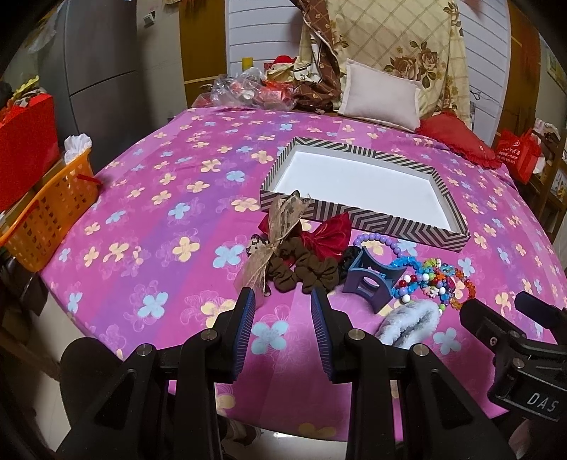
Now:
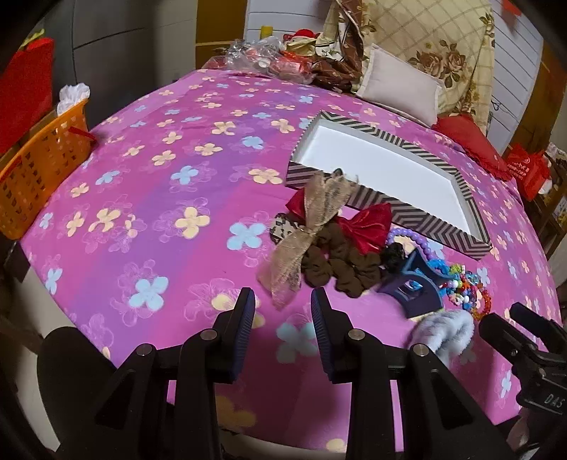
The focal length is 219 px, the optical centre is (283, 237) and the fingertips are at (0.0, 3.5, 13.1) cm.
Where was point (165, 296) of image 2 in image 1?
[166, 306]
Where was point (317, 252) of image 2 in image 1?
[280, 262]
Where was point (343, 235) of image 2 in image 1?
[305, 246]
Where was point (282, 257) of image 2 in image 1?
[251, 269]
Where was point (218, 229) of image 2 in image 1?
[206, 252]
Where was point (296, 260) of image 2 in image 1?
[260, 270]
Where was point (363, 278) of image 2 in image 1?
[324, 280]
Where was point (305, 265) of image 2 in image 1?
[272, 274]
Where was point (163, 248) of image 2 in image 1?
[164, 271]
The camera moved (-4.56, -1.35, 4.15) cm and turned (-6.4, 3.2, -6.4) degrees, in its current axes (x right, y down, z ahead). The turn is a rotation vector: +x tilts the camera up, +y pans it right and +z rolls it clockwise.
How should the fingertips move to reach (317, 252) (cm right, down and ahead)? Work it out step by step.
In image 1: (280, 262)
Lens distortion: small
Without the rotation = (280, 262) rotated by (6.4, -3.2, 6.4) degrees = (266, 236)
Parallax in x = 266 - 317 = -51 px
Pixels from centre = 266 - 283 = -17 px
Depth = (focal length · move right - pixels from centre · move ahead) / parallax = (219 · (-4.56) - (-17) · 4.15) / (-51) = (-998.64 - (-70.55)) / (-51) = -928.09 / (-51) = 18.2 cm
Right of the camera = (x - centre x) · depth / focal length = (317 - 283) · 18.2 / 219 = 2.8 cm
Down from the camera = (y - centre y) · depth / focal length = (252 - 237) · 18.2 / 219 = 1.2 cm
From the fingertips = (right, down, depth) - fingertips = (2.8, 1.2, 18.2) - (0.0, 3.5, 13.1) = (2.8, -2.3, 5.1) cm
Would closing now pinch that exact spot? no
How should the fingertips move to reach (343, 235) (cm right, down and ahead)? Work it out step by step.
In image 1: (305, 246)
Lens distortion: small
Without the rotation = (305, 246) rotated by (6.4, -3.2, 6.4) degrees = (293, 223)
Parallax in x = 293 - 343 = -50 px
Pixels from centre = 293 - 283 = 10 px
Depth = (focal length · move right - pixels from centre · move ahead) / parallax = (219 · (-4.56) - 10 · 4.15) / (-50) = (-998.64 - 41.5) / (-50) = -1040.14 / (-50) = 20.8 cm
Right of the camera = (x - centre x) · depth / focal length = (343 - 283) · 20.8 / 219 = 5.7 cm
Down from the camera = (y - centre y) · depth / focal length = (235 - 237) · 20.8 / 219 = -0.2 cm
From the fingertips = (right, down, depth) - fingertips = (5.7, -0.2, 20.8) - (0.0, 3.5, 13.1) = (5.7, -3.7, 7.7) cm
Would closing now pinch that exact spot? no
